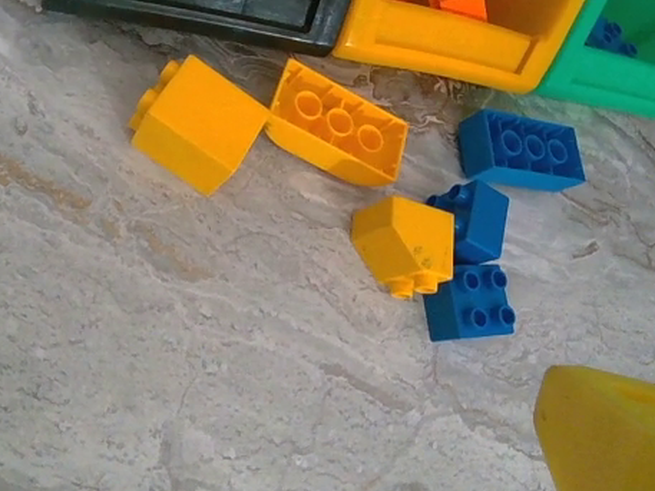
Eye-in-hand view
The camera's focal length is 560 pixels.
Is the green bin seen at (x=628, y=79) at a distance of less than 0.1 meters from the tips of the gripper fingers? Return a boolean. Answer: false
